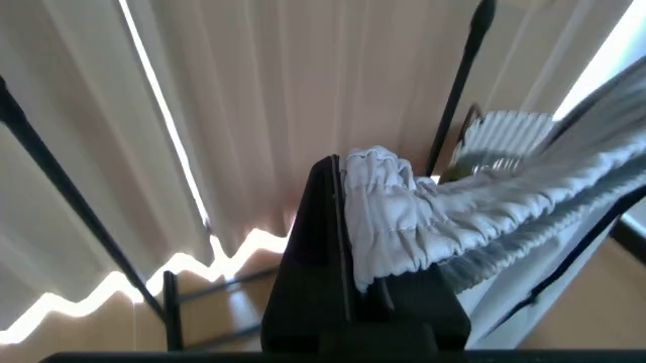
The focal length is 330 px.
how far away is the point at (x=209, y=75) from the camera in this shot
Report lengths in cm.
69.5
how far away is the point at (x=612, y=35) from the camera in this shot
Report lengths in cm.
101.0
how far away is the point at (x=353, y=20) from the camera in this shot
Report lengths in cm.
71.2
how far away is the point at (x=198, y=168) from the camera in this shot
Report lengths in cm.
80.8
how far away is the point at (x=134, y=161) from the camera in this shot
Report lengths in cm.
78.0
